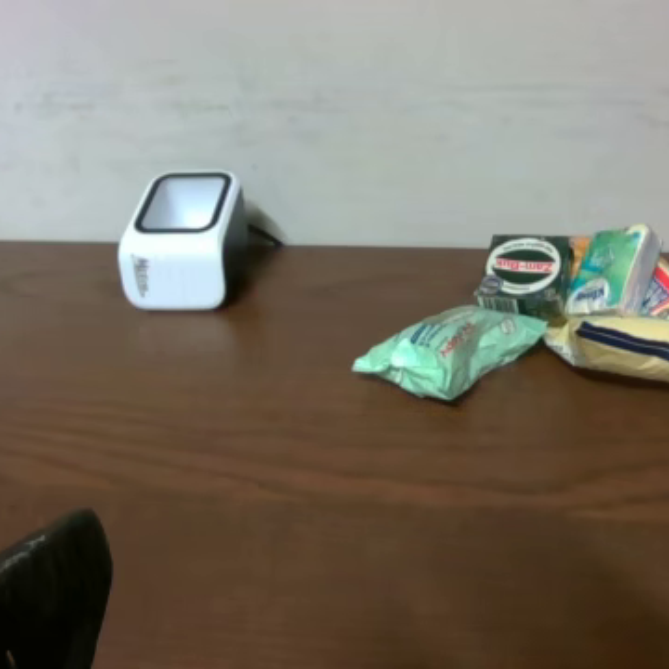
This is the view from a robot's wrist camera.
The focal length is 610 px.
<question>Relative to where the hand is now, is the small barcode left or right?</question>
<answer>right</answer>
<question>Q: how far are the fingertips from the blue-green packet located at 463,342? [mm] No need to be exact. Write numbers in words.</question>
<answer>three hundred twelve millimetres</answer>
<question>How far is it, along the gripper's heading, from the fingertips to the small barcode? [mm] No need to be exact. Write numbers in words.</question>
<answer>three hundred thirty-seven millimetres</answer>
